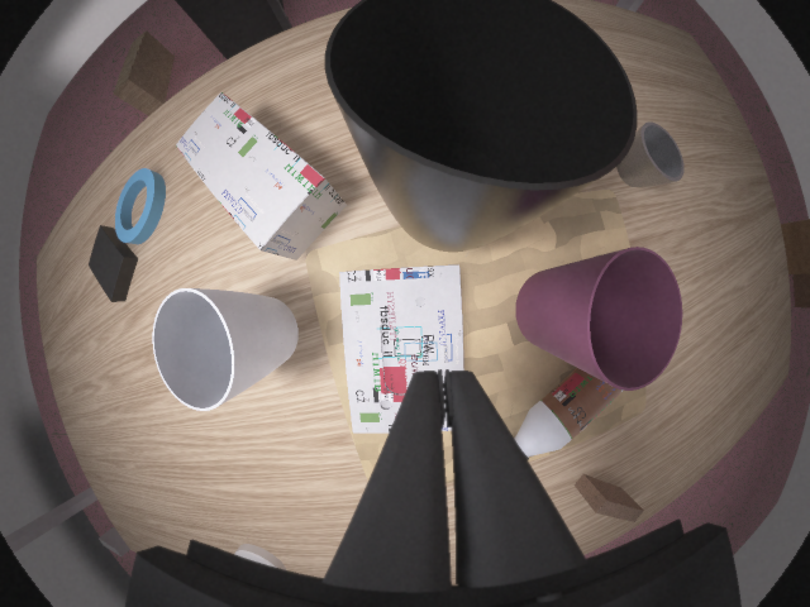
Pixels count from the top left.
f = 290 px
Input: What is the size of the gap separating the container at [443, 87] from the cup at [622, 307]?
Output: roughly 1.7 in
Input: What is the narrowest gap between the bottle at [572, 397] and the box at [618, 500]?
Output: roughly 3.8 in
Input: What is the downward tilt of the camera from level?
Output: roughly 87 deg
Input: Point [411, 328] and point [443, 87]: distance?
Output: roughly 8.5 in
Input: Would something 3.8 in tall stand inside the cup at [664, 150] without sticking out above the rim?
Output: nope
